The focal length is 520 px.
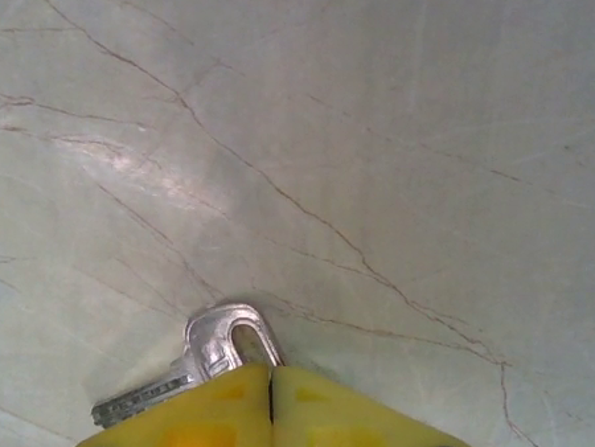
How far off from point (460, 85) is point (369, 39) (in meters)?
0.02

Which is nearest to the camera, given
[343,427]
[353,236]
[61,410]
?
[343,427]

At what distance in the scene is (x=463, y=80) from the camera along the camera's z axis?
0.265 feet

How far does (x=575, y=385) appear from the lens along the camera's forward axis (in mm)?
102

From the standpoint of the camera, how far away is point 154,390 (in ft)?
0.38

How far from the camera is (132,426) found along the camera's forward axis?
0.07m

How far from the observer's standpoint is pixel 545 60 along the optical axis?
7.9 centimetres

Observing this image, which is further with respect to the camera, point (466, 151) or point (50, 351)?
point (50, 351)

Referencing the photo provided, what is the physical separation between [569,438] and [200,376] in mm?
75

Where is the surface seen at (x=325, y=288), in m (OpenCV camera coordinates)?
(0.005, 0.012, 0.099)

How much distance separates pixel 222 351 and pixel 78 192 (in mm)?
43

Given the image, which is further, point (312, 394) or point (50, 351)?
point (50, 351)

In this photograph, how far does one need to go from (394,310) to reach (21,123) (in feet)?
0.26

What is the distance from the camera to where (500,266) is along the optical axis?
9.4cm

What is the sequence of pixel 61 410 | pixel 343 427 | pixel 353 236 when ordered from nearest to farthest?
1. pixel 343 427
2. pixel 353 236
3. pixel 61 410

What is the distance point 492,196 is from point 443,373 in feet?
0.12

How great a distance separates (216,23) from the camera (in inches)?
3.18

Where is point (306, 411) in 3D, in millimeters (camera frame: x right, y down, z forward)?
(1, 27, 75)

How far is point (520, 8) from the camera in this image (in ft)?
0.25

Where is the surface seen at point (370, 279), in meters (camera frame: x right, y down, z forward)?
(0.013, 0.010, 0.098)

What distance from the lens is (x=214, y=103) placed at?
0.09 m

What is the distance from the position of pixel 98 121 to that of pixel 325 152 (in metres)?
0.04
